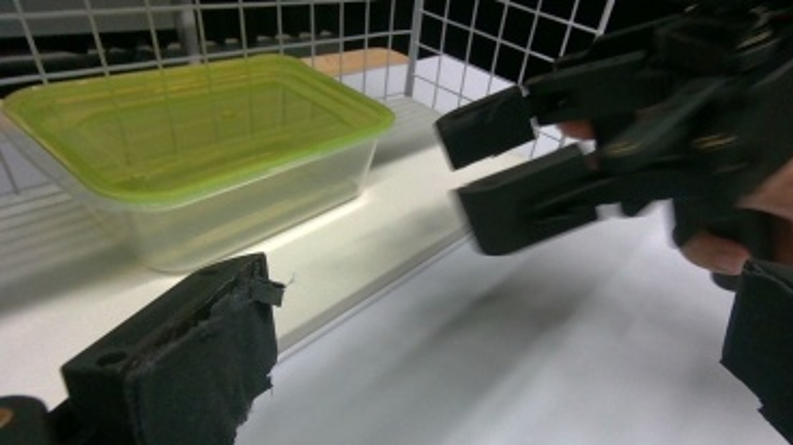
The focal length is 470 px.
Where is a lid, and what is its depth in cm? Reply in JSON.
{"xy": [166, 134], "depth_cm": 26.7}
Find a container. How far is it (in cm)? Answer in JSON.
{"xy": [209, 151], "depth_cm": 28.1}
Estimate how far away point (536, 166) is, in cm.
13.2
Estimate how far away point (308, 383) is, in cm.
19.4
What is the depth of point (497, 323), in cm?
24.2
